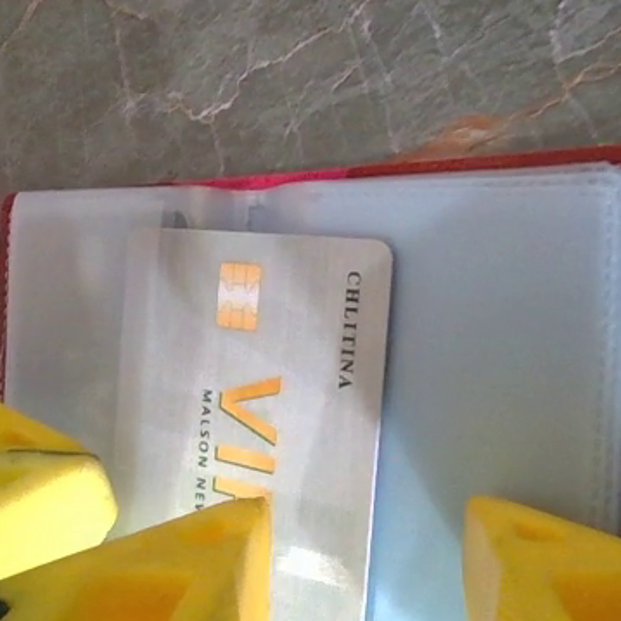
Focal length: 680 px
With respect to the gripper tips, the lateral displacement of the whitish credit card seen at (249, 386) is 0.02 meters left.
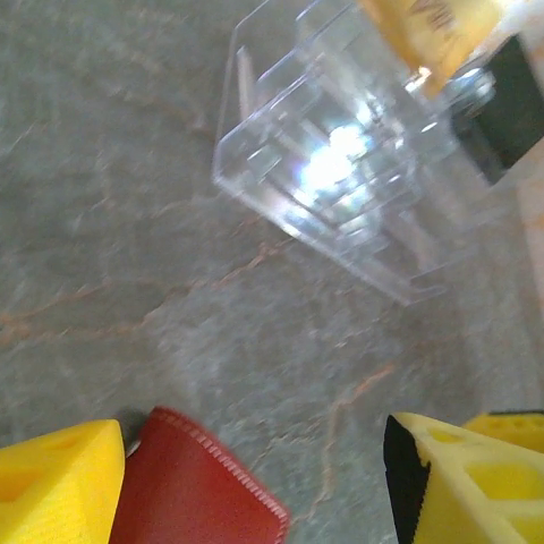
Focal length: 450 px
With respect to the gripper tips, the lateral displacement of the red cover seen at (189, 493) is 0.02 meters left.
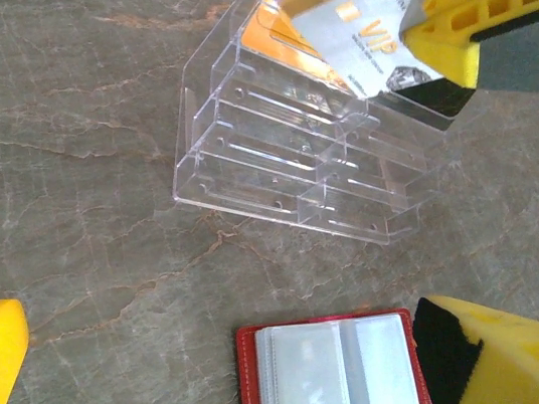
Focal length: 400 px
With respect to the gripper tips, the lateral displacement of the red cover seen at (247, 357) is 0.02 meters right.
